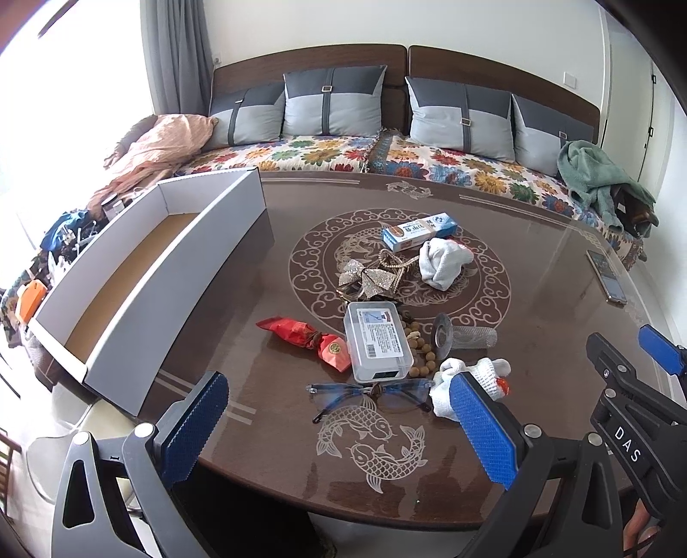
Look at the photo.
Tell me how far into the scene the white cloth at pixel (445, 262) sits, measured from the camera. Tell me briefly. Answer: In camera coordinates, the white cloth at pixel (445, 262) has a depth of 336 mm.
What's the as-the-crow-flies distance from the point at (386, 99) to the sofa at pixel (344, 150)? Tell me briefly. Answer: The distance of the point at (386, 99) from the sofa at pixel (344, 150) is about 524 mm.
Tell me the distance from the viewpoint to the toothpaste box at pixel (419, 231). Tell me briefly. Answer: The distance from the camera to the toothpaste box at pixel (419, 231) is 422 mm.
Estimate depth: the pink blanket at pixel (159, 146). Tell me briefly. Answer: The camera is separated from the pink blanket at pixel (159, 146) by 988 mm.
